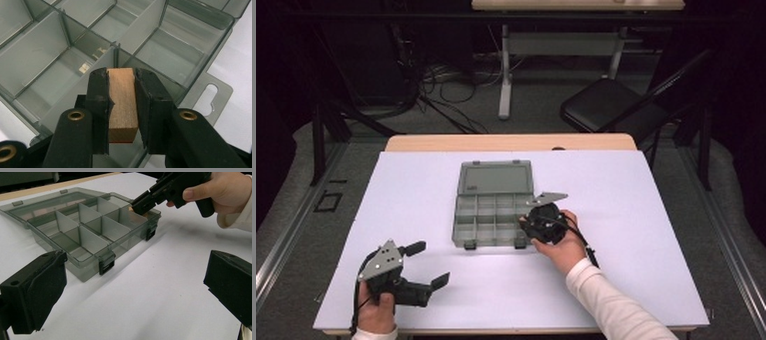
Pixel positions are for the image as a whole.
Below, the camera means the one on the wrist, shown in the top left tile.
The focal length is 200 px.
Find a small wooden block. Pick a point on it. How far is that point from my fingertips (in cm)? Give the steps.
Where the fingertips would meet: pixel (119, 84), depth ≈ 11.2 cm
Small wooden block: pixel (123, 104), depth ≈ 8.7 cm
Ahead = object depth − fingertip depth = 8.7 − 11.2 = -2.5 cm
Right of the fingertips ≈ 0.0 cm
Down from the fingertips ≈ 0.7 cm
Total distance = √(ahead² + right² + down²) = √((-2.5)² + 0.0² + 0.7²) = 2.6 cm
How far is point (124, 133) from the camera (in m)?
0.086
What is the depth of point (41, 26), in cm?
13.1
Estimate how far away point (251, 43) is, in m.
0.166
